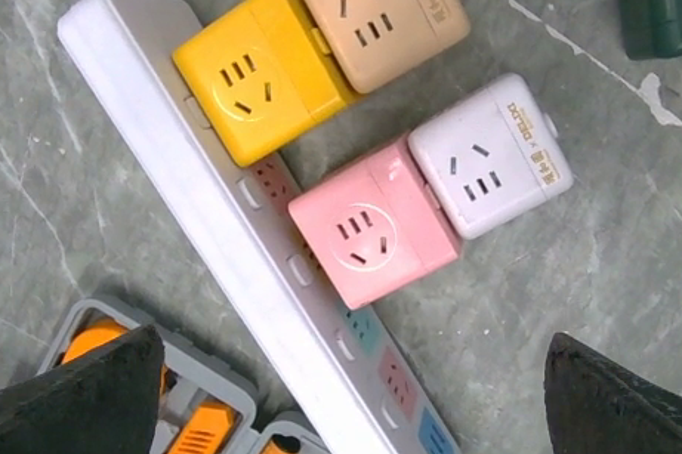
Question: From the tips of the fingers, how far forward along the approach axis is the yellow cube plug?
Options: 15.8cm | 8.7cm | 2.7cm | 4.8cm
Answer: 15.8cm

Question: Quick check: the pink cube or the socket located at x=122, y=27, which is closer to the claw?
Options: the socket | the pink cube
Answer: the pink cube

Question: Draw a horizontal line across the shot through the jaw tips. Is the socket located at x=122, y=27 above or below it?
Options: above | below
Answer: above

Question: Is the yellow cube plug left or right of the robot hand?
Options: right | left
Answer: left

